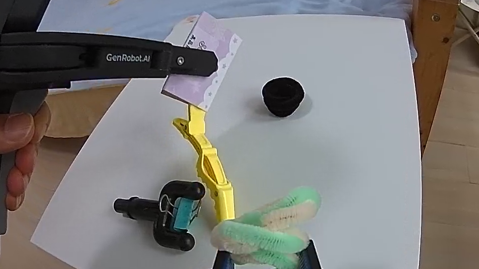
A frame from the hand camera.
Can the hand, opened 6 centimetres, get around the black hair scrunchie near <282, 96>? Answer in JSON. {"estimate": true}
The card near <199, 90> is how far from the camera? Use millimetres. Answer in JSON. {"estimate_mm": 200}
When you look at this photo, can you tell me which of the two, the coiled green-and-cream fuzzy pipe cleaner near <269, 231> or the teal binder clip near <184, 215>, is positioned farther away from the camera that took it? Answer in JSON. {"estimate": "teal binder clip"}
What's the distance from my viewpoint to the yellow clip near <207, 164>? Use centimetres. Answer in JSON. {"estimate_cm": 21.5}
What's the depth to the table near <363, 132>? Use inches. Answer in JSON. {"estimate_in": 9.5}
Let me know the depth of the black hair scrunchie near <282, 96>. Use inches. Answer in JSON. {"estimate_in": 10.2}
